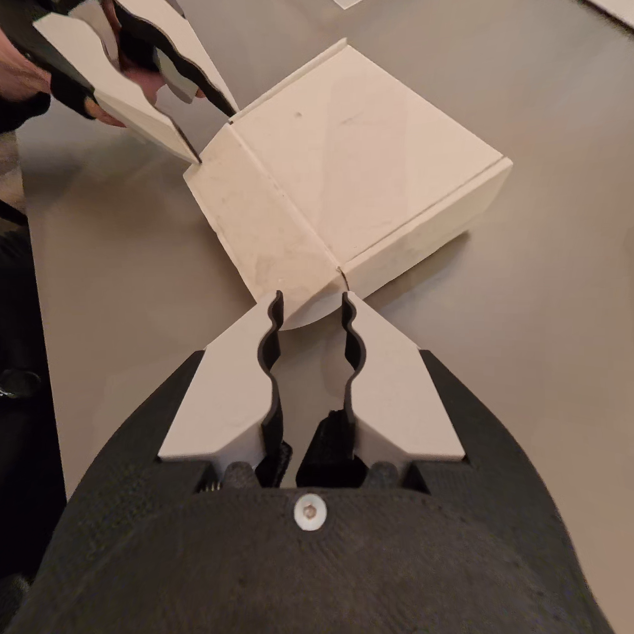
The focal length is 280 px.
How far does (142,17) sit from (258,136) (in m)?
0.101

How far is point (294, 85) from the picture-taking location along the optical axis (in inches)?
7.80

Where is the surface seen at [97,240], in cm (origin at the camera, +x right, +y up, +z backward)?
(-20.7, 7.2, -26.0)

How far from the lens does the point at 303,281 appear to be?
0.156 meters

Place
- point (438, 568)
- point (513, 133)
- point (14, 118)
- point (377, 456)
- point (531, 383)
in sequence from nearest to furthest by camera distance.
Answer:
point (438, 568), point (377, 456), point (531, 383), point (513, 133), point (14, 118)

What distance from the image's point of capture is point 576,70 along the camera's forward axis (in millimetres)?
227

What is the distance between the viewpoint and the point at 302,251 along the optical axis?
0.519ft

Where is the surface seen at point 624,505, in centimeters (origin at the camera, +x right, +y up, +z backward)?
(15.4, -9.5, -13.9)

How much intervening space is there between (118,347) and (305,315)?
16.3cm

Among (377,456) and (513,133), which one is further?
(513,133)

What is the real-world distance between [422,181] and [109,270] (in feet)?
0.860

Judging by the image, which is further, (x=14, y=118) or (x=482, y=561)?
(x=14, y=118)

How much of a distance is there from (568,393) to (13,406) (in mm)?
385

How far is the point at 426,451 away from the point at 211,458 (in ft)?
0.160

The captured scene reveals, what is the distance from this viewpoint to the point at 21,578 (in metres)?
0.183

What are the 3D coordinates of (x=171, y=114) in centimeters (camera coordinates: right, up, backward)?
(-15.6, 21.8, -29.9)

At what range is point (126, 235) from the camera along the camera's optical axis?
0.256 meters

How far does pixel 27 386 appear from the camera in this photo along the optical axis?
22.2cm

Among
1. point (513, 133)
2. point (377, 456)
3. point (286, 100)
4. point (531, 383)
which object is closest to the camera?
point (377, 456)

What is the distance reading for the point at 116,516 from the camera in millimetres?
51

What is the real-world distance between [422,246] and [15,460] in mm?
334

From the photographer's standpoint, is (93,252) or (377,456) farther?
(93,252)

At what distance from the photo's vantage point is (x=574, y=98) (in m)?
0.219
